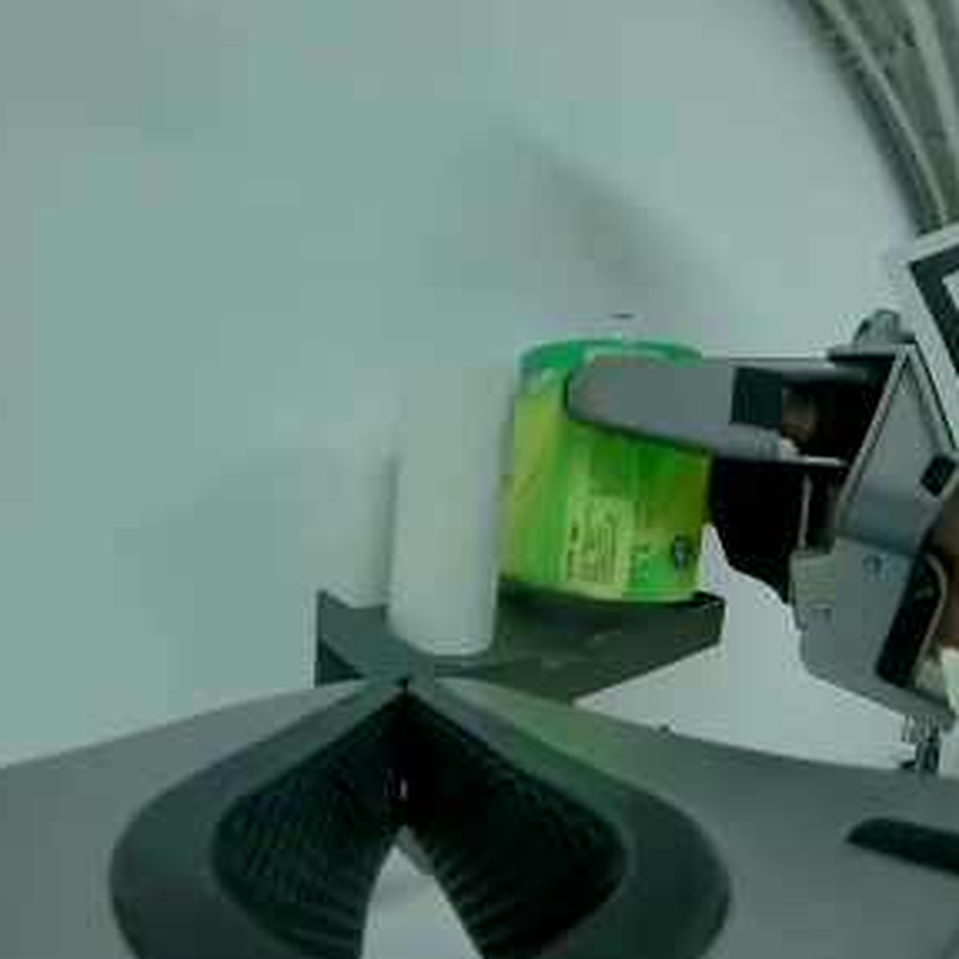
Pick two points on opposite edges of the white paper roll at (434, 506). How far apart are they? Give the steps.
Real size ≈ 3.4 cm
Endpoints: (399, 504), (499, 511)
Apparent size = √((499 - 399)² + (511 - 504)²) = 100 px
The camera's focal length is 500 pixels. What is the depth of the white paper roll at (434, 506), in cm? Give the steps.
Distance from the camera = focal length × real size / apparent size = 500 × 3.4 / 100 = 17.0 cm
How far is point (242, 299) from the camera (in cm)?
19.4
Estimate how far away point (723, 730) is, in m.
0.38
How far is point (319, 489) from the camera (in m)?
0.21
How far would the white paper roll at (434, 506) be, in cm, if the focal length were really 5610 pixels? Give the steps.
Distance from the camera = focal length × real size / apparent size = 5610 × 3.4 / 100 = 190.7 cm
